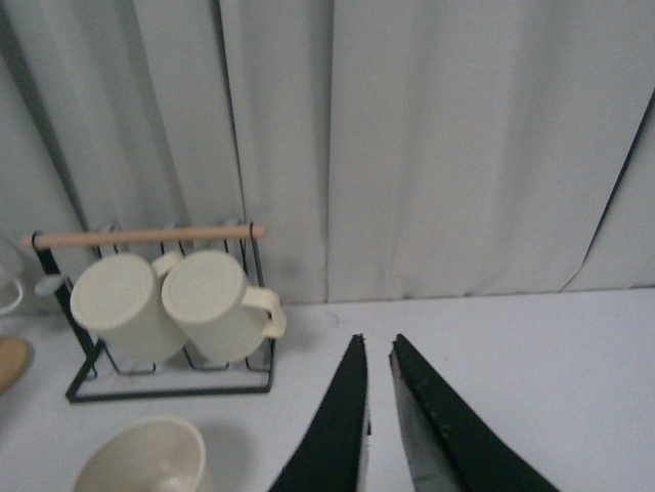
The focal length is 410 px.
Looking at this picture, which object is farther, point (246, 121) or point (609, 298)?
point (609, 298)

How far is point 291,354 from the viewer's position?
50.4 centimetres

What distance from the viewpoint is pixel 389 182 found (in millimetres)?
443

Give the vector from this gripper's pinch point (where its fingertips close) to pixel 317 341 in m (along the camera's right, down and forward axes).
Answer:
(-0.021, 0.094, 0.422)

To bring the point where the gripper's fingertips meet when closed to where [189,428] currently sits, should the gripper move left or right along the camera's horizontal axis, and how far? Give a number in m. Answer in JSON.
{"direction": "left", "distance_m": 0.116}

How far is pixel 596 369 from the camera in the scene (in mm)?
471

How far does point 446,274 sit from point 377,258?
103 mm

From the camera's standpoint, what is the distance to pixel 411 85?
15.14 inches

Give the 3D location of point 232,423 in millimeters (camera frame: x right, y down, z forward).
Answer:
(-99, 180, 422)

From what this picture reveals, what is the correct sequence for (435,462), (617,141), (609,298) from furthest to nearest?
(609,298) > (617,141) > (435,462)

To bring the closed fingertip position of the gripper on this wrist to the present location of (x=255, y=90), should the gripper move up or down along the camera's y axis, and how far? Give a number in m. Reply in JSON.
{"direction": "up", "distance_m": 0.170}

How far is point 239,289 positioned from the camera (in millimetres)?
358

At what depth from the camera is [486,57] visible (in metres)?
0.376

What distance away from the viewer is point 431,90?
0.390m

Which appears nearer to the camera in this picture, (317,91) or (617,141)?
(317,91)

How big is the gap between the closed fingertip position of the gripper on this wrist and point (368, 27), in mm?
330

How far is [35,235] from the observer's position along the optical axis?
16.16 inches

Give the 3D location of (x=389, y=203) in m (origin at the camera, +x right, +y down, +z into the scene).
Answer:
(0.069, -0.053, 0.461)

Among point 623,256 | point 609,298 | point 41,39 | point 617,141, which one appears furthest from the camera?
point 609,298

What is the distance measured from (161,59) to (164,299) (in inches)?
8.27

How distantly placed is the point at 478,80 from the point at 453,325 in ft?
0.996

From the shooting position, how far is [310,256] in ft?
1.677

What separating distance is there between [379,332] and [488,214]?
200 mm

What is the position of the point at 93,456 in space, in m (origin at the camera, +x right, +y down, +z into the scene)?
(-0.176, 0.155, 0.304)

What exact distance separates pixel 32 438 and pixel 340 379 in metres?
0.487

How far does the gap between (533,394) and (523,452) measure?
0.254ft

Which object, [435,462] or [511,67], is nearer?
[435,462]
